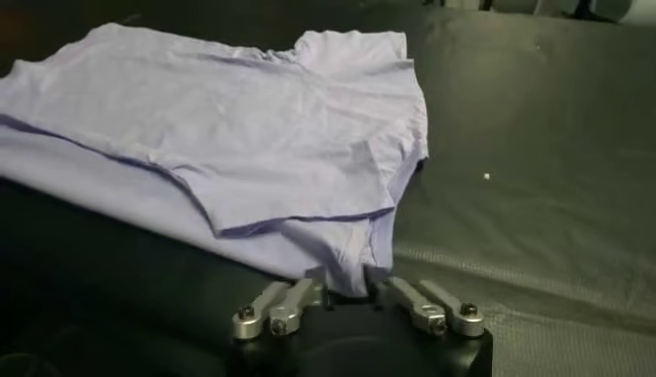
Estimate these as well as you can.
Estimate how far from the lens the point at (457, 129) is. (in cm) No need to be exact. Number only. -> 37
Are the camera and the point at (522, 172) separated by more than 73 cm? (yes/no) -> no
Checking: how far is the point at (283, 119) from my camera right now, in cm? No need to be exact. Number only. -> 36
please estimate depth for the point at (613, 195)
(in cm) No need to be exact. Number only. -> 30
